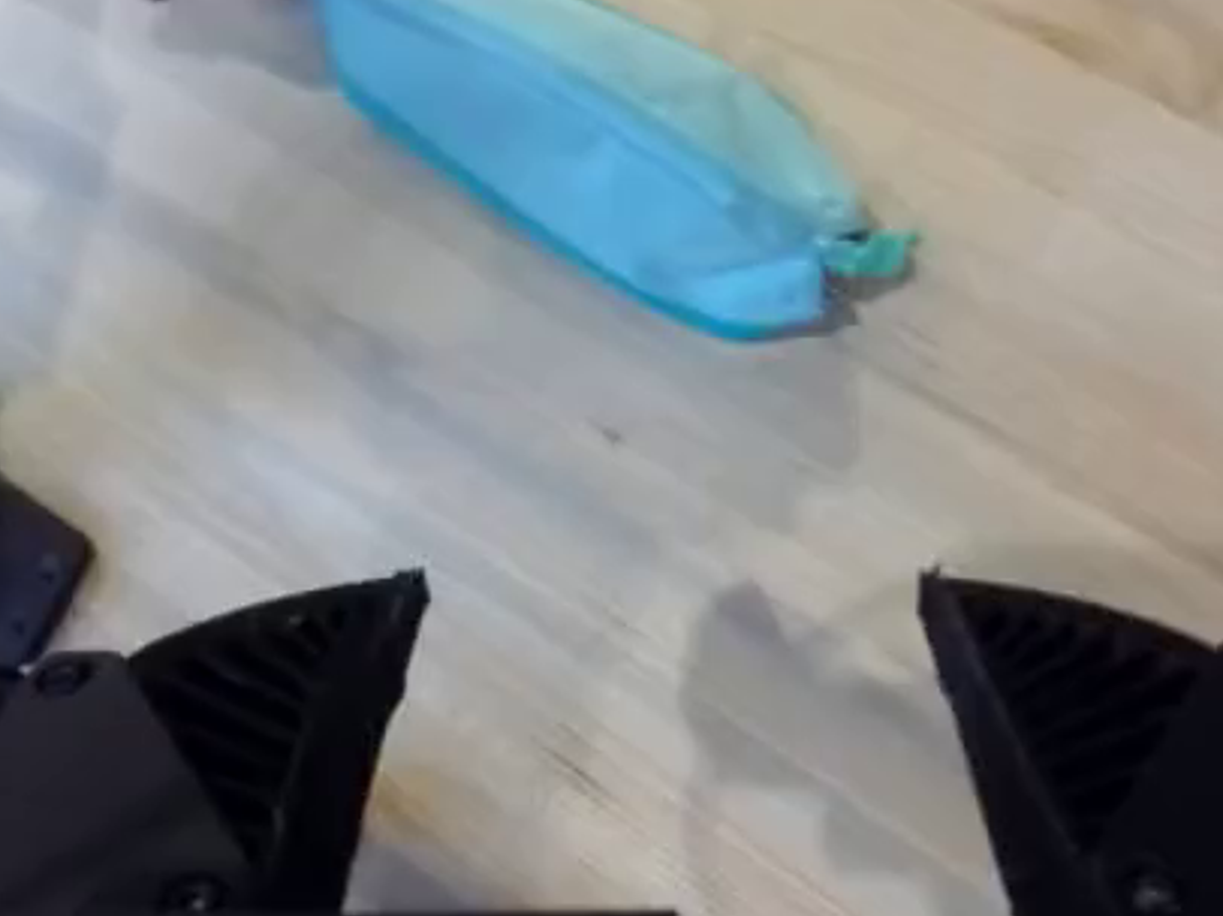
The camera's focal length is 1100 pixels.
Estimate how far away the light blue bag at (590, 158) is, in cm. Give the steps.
Physical span ≈ 8.4 cm
Edges: (544, 239), (661, 35)
Span in pixels = √((661 - 544)² + (239 - 35)²) = 235 px
Depth = focal length × physical span / span in pixels = 1100 × 8.4 / 235 = 39.3 cm
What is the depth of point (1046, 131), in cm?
41.4
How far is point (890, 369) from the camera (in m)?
0.425
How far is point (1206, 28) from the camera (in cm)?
40.2
